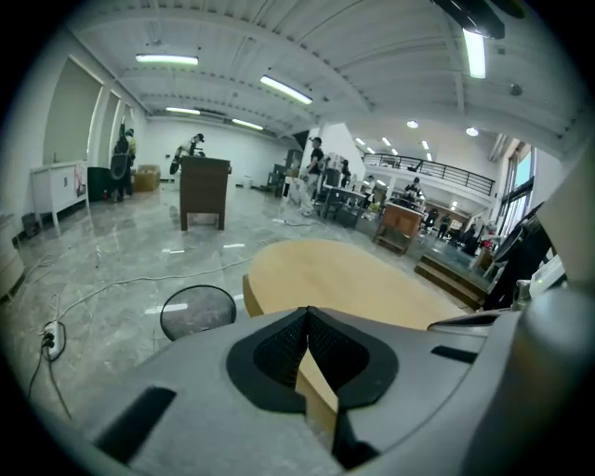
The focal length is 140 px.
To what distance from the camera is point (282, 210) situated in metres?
2.977

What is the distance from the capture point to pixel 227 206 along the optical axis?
91.45 inches

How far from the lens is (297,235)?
5.933ft

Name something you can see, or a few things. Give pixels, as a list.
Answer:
- mesh trash bin (197, 312)

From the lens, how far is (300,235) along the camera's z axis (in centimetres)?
183.9

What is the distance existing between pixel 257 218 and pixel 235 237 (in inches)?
32.13

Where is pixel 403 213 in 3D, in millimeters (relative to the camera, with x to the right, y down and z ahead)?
(1589, -393, 1948)

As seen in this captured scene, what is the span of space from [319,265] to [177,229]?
5.193ft

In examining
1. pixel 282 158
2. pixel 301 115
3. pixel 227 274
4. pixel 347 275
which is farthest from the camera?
pixel 282 158

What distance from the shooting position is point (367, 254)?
548mm

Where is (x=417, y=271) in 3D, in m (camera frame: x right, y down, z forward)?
(1.545, 0.445, 1.561)

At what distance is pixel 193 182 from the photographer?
1.067m

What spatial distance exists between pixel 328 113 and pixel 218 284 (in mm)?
4633

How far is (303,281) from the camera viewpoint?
308mm

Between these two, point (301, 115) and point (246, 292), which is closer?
point (246, 292)

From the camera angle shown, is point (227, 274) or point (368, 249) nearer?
point (227, 274)

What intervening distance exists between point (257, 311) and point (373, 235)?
9.471ft

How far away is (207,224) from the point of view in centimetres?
146.9
